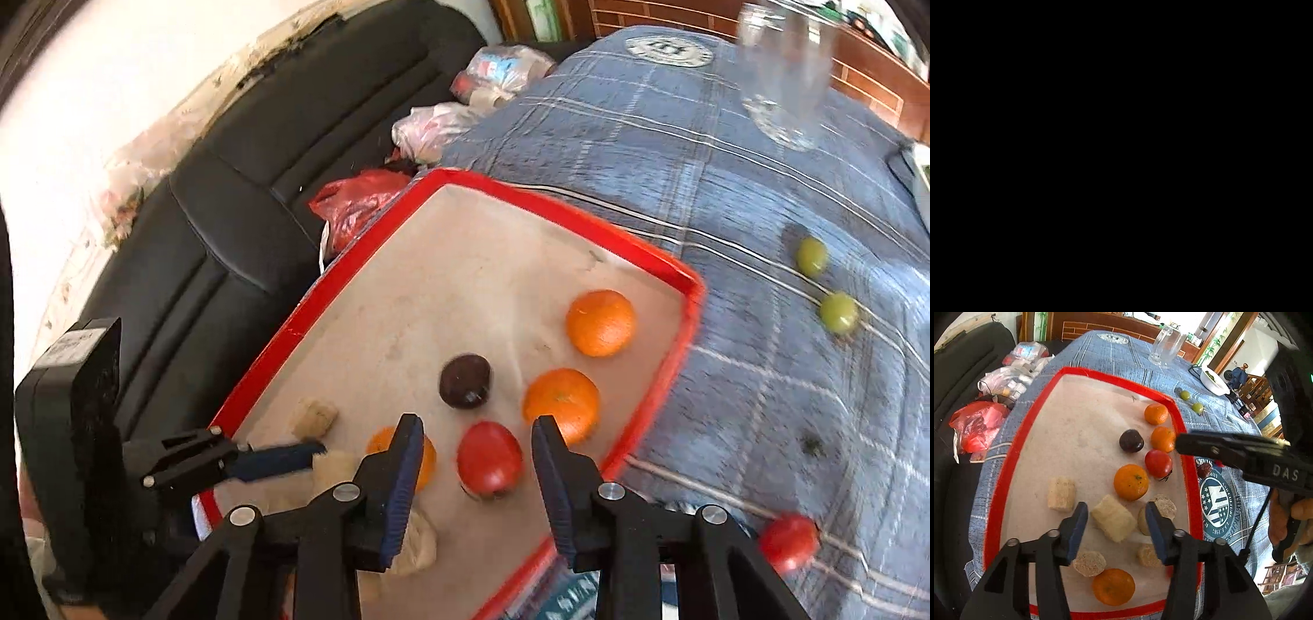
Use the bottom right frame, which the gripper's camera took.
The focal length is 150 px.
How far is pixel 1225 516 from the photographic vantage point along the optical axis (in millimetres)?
188

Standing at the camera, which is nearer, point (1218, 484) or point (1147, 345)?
point (1218, 484)

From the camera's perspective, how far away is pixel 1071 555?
0.218 ft

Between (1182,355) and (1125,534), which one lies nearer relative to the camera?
(1125,534)

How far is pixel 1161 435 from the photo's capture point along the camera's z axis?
17.7 cm

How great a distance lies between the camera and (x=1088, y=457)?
0.519 ft

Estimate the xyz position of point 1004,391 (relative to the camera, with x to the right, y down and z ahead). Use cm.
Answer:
(-50.0, -34.2, 43.9)

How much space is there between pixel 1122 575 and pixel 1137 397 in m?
0.254

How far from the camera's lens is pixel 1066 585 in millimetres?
95

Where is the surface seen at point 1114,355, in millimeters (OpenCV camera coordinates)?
(-5, -306, 315)

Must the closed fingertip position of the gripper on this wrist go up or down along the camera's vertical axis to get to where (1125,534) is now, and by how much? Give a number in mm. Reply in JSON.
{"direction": "down", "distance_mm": 21}

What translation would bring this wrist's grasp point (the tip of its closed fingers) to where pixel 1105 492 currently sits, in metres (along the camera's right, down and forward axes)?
(-0.010, -0.009, 0.017)

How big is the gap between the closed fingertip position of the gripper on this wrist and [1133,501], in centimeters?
2.8

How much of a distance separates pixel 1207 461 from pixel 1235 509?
0.111 metres

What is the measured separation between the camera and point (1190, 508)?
0.158m

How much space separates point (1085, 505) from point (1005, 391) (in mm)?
685

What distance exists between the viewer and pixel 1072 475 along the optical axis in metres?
0.144

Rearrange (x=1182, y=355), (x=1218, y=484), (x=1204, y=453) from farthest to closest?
1. (x=1182, y=355)
2. (x=1218, y=484)
3. (x=1204, y=453)

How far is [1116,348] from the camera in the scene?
34.5cm

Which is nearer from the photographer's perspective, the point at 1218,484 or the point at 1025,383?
the point at 1218,484

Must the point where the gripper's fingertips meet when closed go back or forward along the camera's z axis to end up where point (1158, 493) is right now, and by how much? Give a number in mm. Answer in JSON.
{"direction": "forward", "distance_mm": 35}

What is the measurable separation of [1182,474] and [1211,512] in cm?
7.9

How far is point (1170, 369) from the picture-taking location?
38.2 cm

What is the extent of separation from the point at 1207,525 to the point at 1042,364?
912mm

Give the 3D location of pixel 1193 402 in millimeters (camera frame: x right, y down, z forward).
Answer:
(195, -164, 307)

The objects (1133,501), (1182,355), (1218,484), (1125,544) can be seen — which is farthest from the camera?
(1182,355)
